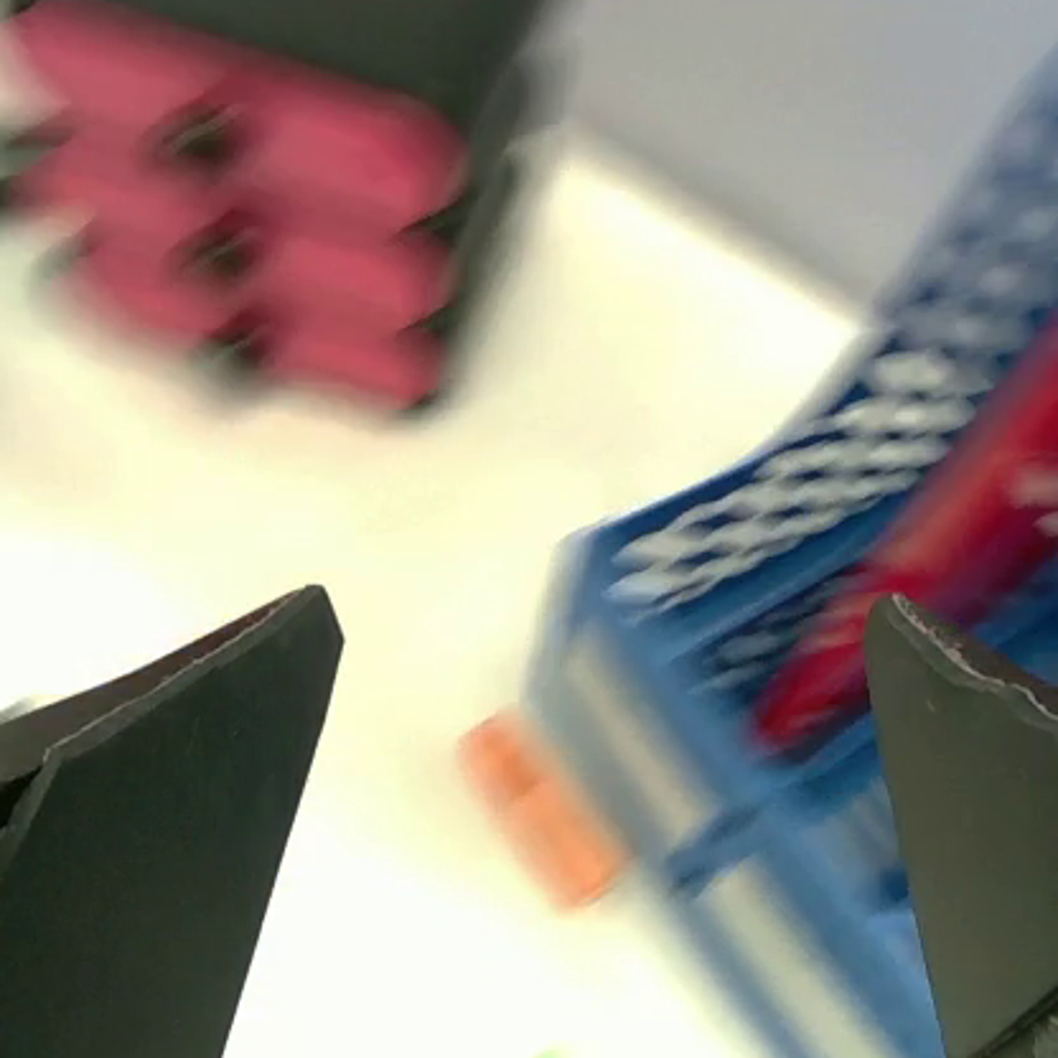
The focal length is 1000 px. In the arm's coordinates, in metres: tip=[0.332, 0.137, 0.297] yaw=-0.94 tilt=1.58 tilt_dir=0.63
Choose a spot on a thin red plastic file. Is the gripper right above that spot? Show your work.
Thin red plastic file: pixel (1000, 504)
Where the gripper would land: (461, 1032)
Error right in the image ≈ 0.115 m
Error up in the image ≈ 0.087 m
Image right, in the arm's axes = (cos(yaw), sin(yaw)) = (cos(-0.94), sin(-0.94)) = (0.590, -0.808)
Image up, in the arm's axes = (-sin(yaw), cos(yaw)) = (0.808, 0.590)
Move = error right × image right + error up × image up = 0.115 × (0.590, -0.808) + 0.087 × (0.808, 0.590) = (0.138, -0.042) m
Target = tip + move = (0.332, 0.137) + (0.138, -0.042) = (0.470, 0.095) m
Length of the move = √(0.138² + (-0.042)²) = 0.144 m
Lined up (within 0.02 m)? 0.144 ≥ 0.02, so no
